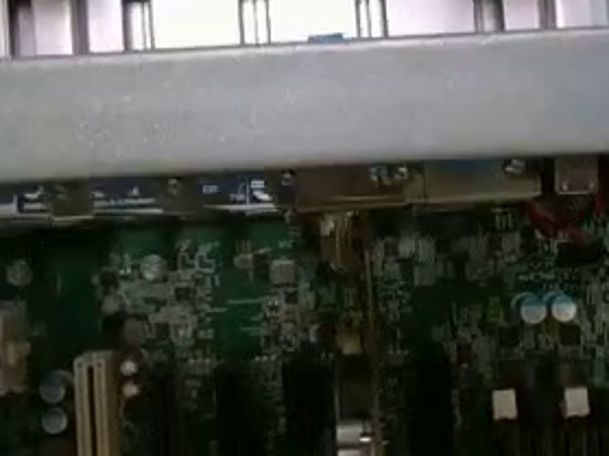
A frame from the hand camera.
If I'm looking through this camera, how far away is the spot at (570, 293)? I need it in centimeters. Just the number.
26.4
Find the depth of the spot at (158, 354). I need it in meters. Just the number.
0.265
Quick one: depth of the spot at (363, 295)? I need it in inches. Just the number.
10.4
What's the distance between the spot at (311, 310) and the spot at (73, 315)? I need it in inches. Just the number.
2.9
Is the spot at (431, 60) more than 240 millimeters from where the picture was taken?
No
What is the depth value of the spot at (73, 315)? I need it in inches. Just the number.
10.5
